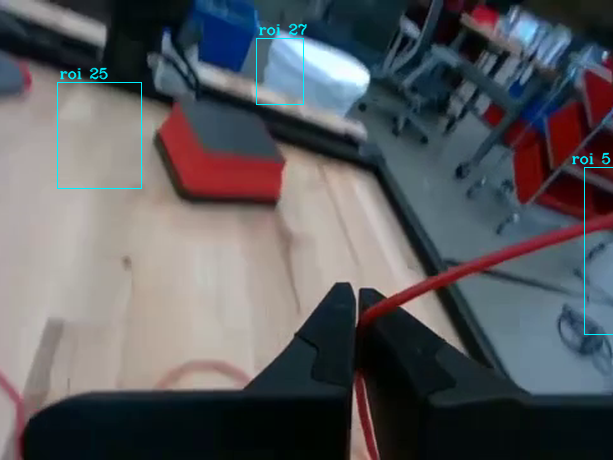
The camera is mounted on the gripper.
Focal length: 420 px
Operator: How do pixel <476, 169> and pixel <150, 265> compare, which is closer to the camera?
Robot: Pixel <150, 265>, I think.
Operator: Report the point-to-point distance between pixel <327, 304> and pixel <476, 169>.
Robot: approx 356 cm
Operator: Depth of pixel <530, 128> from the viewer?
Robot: 291 cm.
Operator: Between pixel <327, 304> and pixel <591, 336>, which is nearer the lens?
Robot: I'd say pixel <327, 304>.
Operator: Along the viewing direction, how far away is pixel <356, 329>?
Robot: The depth is 8 cm.
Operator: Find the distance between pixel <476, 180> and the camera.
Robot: Its depth is about 315 cm.
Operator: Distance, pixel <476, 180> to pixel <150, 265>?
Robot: It comes to 321 cm.
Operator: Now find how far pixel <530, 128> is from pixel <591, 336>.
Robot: They're about 150 cm apart.
